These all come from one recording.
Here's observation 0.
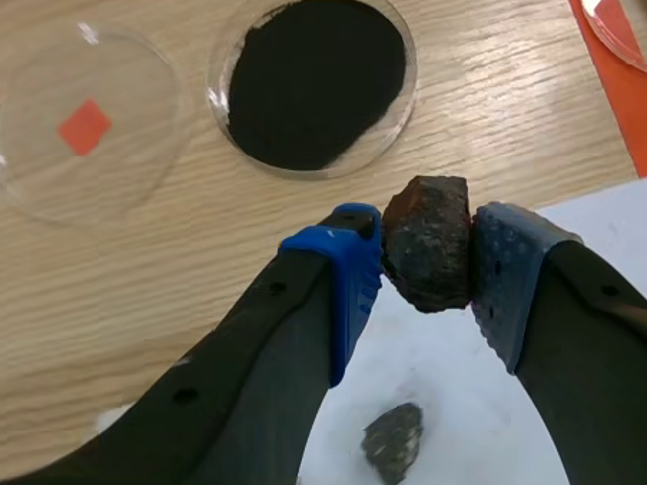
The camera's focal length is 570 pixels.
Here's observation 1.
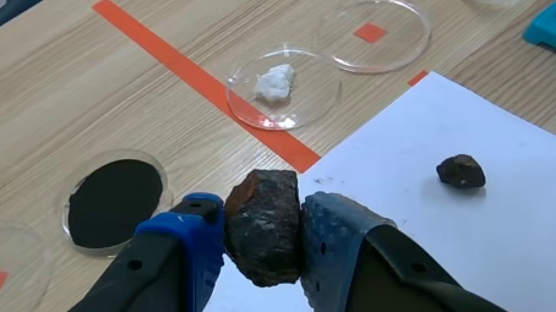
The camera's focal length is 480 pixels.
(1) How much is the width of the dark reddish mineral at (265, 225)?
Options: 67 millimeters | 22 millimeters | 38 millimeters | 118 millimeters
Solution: 22 millimeters
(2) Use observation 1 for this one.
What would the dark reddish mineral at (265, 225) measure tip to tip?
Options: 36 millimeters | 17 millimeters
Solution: 36 millimeters
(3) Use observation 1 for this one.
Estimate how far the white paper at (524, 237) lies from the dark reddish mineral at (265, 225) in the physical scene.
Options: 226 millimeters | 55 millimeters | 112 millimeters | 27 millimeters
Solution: 226 millimeters
